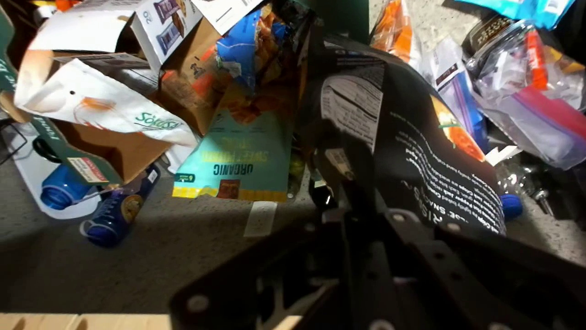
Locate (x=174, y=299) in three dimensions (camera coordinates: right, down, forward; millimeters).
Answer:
(-31, 35, 86)

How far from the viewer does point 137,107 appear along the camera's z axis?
0.600 m

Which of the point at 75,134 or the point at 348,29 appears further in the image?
the point at 75,134

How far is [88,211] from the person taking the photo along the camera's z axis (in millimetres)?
989

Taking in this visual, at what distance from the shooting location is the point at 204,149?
69.0cm

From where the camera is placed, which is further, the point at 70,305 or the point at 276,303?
the point at 70,305

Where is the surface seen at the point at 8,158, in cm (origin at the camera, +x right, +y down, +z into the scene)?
(-85.9, -2.1, 100.6)

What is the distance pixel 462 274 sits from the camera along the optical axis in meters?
0.089

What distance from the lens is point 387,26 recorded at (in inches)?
23.85

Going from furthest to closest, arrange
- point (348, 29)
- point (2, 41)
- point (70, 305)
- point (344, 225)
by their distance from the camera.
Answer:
point (70, 305) → point (2, 41) → point (348, 29) → point (344, 225)

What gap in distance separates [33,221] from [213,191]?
31.26 inches

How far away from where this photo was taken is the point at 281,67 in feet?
2.309

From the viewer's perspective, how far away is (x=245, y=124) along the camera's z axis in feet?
2.286

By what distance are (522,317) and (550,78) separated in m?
0.567

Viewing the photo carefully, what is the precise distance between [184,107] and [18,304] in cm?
66.5

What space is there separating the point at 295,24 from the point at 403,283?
66.1cm

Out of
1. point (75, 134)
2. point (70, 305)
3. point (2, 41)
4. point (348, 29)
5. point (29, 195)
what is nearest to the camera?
point (348, 29)

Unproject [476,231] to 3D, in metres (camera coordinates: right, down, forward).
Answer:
(0.063, 0.023, 0.117)

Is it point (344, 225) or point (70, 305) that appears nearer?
point (344, 225)

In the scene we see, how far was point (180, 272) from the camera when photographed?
0.815m

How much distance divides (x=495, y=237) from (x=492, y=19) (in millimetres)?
656

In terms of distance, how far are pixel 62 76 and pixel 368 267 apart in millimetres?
580

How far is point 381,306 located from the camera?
0.247 ft
